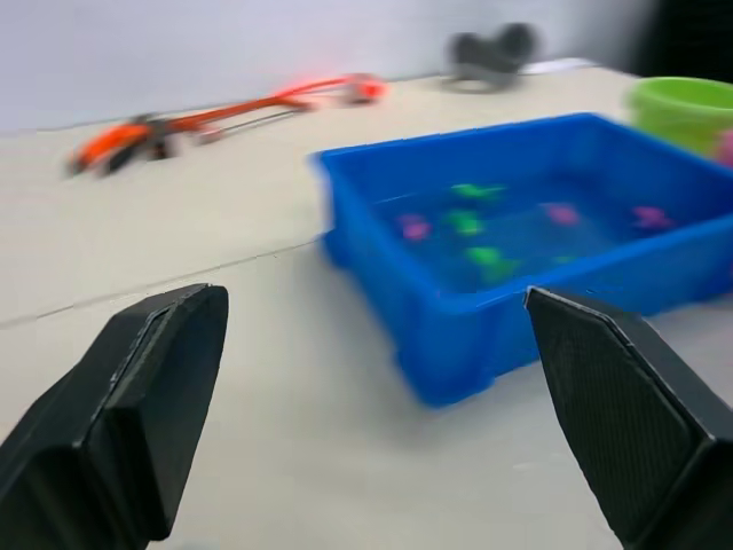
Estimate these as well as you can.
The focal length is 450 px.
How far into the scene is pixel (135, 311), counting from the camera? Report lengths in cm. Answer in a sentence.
Pixel (135, 311) is at a depth of 7.5 cm.
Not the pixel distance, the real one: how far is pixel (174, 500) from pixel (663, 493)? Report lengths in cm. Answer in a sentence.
The distance from pixel (174, 500) to pixel (663, 493) is 7.2 cm.
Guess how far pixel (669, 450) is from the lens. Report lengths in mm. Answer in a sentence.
Pixel (669, 450) is at a depth of 59 mm.
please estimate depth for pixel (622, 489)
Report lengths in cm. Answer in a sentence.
Relative to the camera, pixel (622, 489) sits at a depth of 6.7 cm.
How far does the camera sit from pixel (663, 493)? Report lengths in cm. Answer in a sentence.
Pixel (663, 493) is at a depth of 6.0 cm.
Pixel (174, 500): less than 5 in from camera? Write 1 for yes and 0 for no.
1
